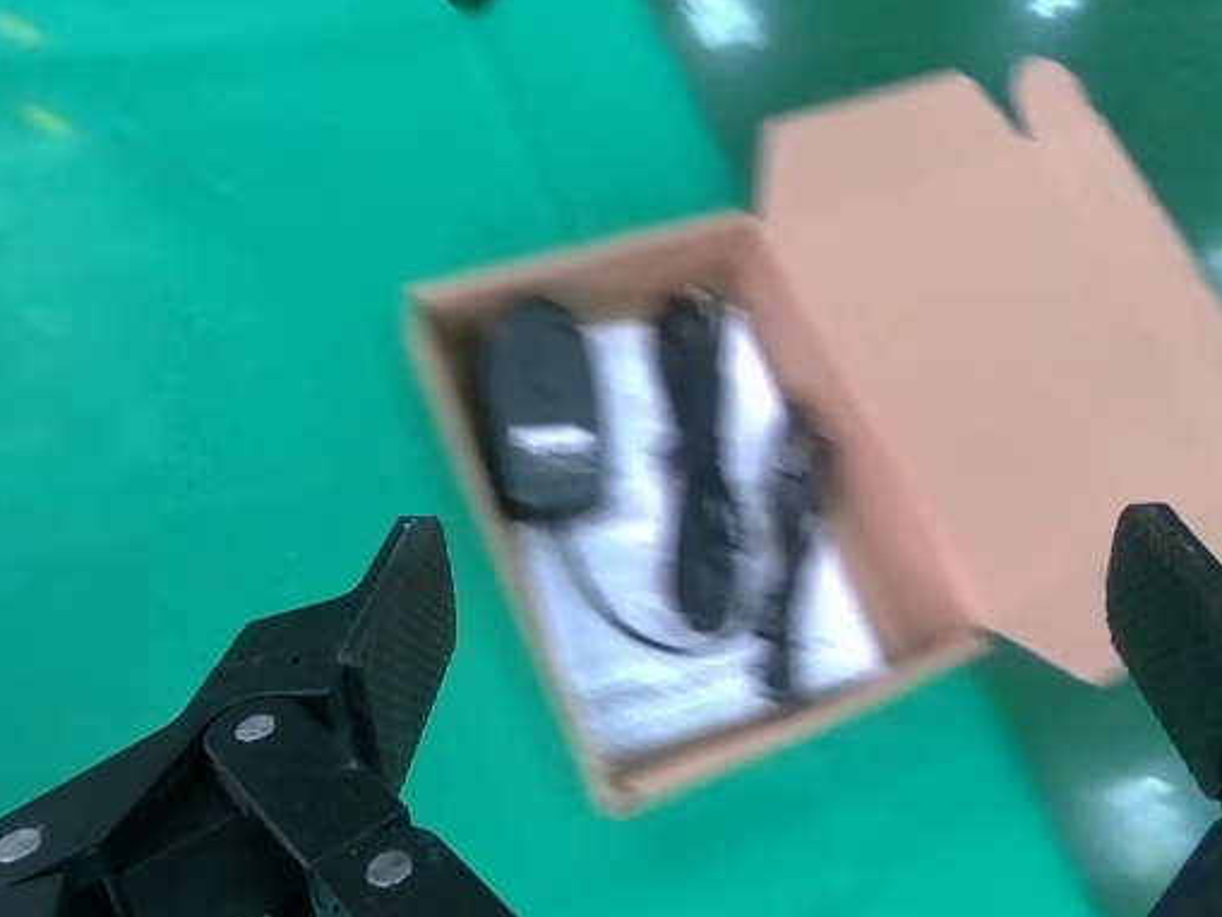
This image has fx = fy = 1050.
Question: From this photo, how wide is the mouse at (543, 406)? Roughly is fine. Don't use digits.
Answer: two inches

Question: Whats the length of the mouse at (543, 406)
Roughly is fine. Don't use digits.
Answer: four inches

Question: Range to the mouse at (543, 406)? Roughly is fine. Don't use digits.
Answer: nineteen inches

